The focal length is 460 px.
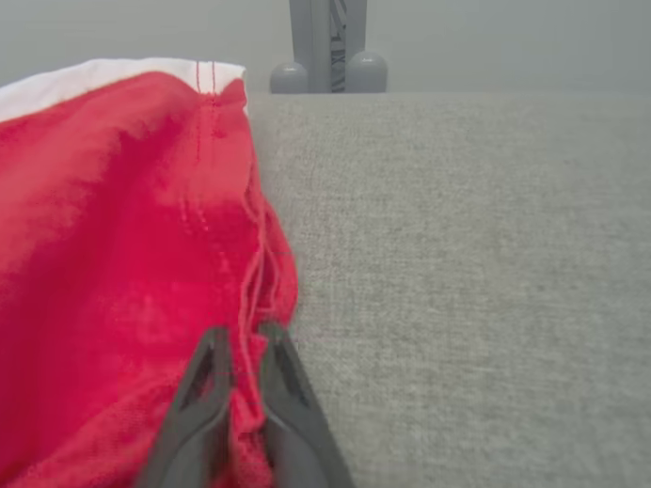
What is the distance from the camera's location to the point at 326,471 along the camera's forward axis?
63 mm

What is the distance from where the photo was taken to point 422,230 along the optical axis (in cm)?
13.0

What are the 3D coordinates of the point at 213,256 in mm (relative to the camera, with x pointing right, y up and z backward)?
(-28, -3, -113)

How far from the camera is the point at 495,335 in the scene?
105mm

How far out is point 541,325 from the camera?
0.106 m

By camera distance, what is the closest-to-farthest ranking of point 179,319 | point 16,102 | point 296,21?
point 179,319 → point 16,102 → point 296,21

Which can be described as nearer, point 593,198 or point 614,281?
point 614,281

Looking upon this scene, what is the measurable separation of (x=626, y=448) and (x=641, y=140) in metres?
0.108

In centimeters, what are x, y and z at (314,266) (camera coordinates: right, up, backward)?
(-0.3, -0.6, -12.1)

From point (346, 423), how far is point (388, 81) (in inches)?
18.11

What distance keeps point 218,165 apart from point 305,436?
3.40 inches

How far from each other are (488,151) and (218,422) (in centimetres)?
12.3

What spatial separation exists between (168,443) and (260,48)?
464 millimetres

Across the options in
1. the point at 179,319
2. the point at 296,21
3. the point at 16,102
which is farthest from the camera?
the point at 296,21

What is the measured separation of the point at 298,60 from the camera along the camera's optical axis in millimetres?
481

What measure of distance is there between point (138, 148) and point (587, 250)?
0.385ft

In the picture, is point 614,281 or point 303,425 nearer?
point 303,425

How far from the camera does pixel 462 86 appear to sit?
500mm

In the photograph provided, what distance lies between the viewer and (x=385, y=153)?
0.161 m

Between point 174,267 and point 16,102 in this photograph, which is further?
point 16,102

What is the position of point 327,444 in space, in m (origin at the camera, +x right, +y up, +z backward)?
(0.000, -0.030, -0.068)

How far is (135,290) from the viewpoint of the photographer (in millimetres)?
106

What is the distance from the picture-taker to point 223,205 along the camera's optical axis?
0.118m
